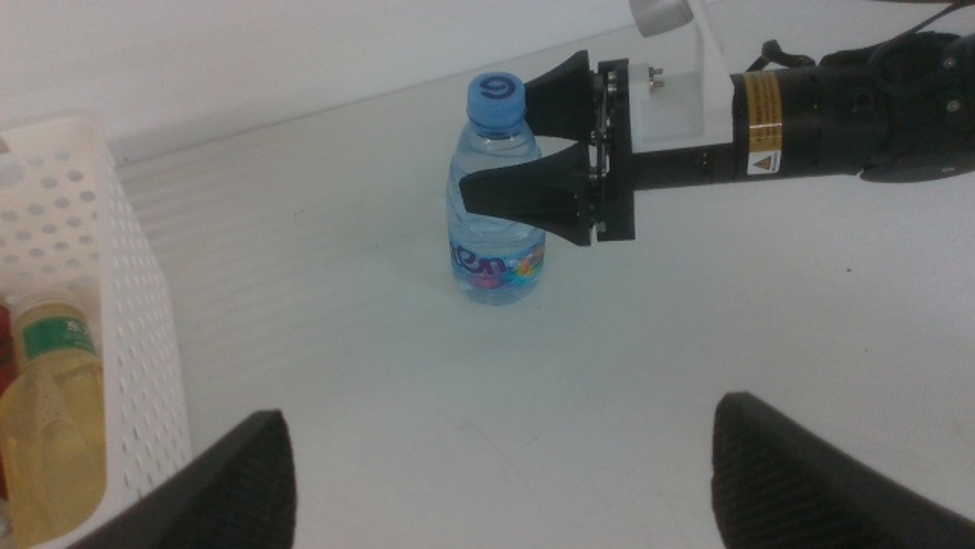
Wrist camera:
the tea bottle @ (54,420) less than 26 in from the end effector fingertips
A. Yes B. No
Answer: A. Yes
